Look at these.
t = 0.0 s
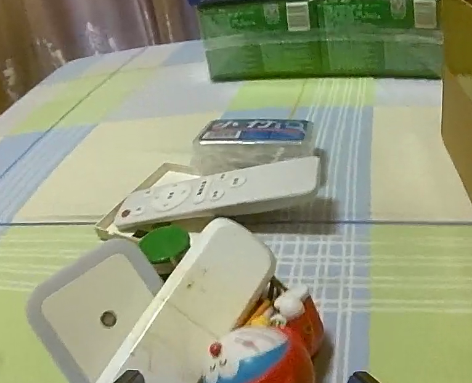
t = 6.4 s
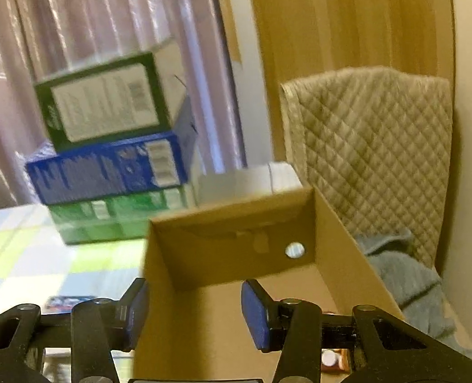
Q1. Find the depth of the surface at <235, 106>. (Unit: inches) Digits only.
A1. 59.9

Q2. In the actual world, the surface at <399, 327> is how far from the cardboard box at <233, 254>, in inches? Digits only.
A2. 14.8

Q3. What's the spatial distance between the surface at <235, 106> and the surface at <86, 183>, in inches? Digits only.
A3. 42.9

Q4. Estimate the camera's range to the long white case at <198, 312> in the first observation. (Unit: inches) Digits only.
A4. 7.7

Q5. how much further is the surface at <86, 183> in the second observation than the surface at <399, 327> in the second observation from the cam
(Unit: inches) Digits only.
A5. 17.8

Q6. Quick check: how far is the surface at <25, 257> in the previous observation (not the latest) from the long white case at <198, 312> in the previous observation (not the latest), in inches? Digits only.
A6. 7.4

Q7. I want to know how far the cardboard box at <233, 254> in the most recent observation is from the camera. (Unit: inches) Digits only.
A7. 17.5

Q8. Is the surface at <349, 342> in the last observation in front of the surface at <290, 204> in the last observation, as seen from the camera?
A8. yes

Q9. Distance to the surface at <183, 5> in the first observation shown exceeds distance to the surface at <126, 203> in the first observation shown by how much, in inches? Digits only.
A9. 44.0

